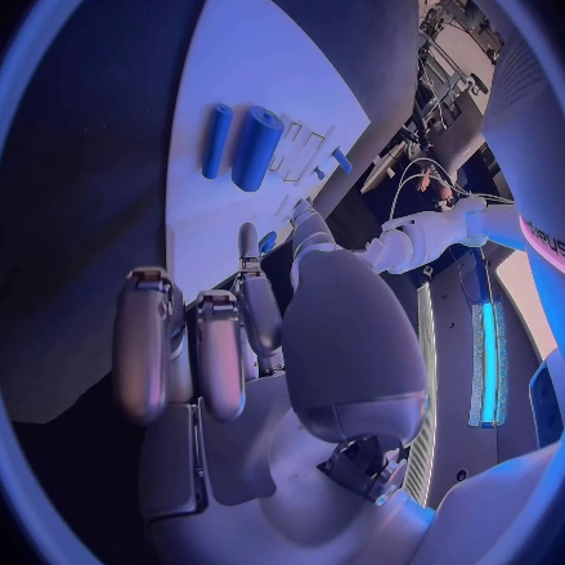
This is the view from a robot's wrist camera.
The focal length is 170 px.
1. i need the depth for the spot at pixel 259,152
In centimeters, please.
about 12.7cm
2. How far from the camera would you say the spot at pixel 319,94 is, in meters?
about 0.149m
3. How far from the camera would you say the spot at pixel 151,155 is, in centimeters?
about 8.9cm
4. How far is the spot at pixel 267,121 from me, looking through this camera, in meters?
about 0.112m
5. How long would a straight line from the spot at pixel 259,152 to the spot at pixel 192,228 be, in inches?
about 4.3in
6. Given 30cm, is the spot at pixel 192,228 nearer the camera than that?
yes
